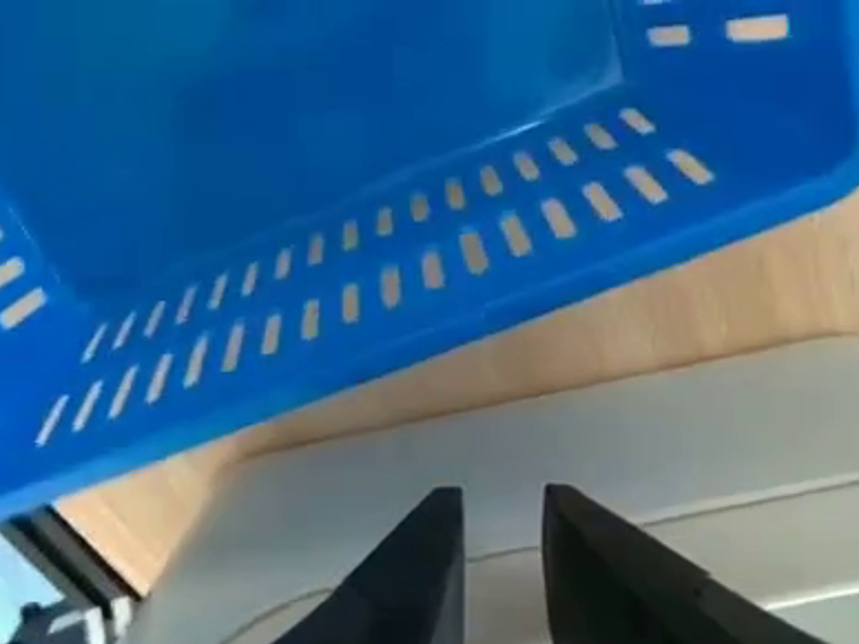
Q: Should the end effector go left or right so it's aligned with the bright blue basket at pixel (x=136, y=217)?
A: Left.
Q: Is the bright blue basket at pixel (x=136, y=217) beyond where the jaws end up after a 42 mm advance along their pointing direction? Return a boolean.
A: True
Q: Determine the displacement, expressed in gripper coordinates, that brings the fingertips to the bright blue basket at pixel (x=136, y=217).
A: Left: 94 mm, up: 34 mm and forward: 98 mm.
